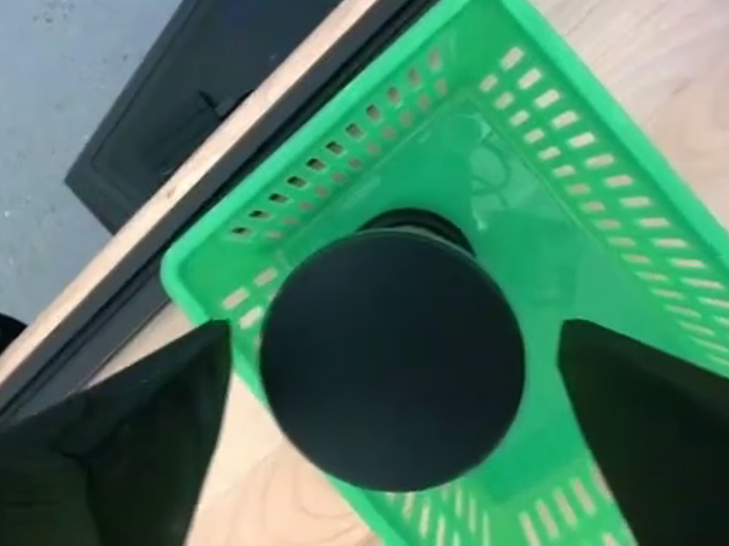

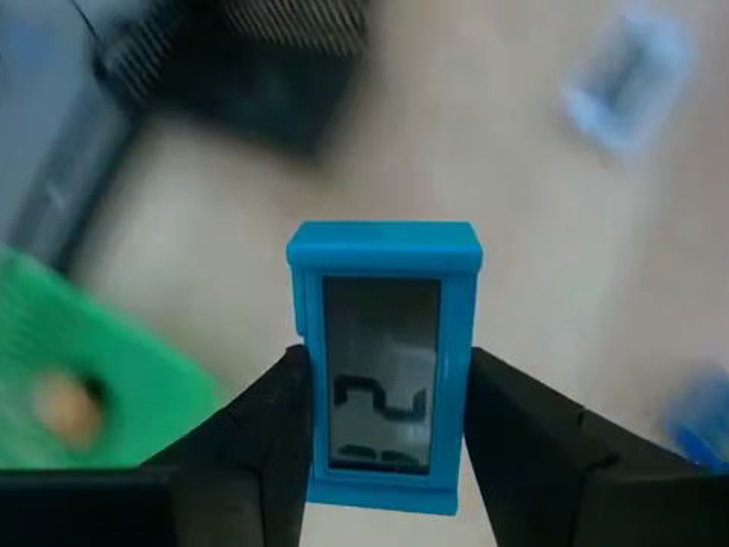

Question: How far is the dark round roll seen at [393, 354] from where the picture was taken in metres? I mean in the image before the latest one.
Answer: 0.097

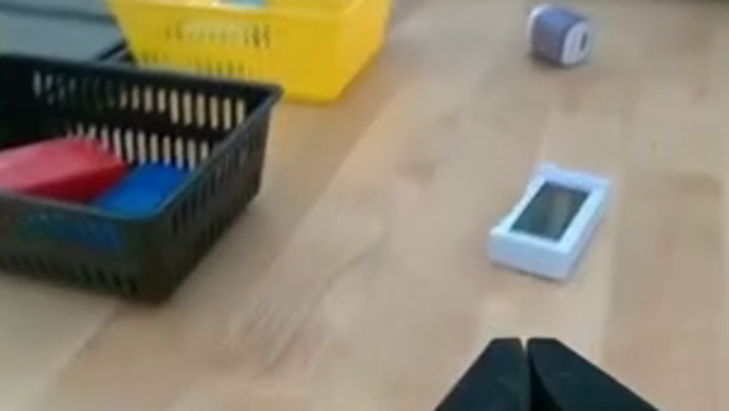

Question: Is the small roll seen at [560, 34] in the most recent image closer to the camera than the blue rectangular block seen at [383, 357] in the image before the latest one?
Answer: No.

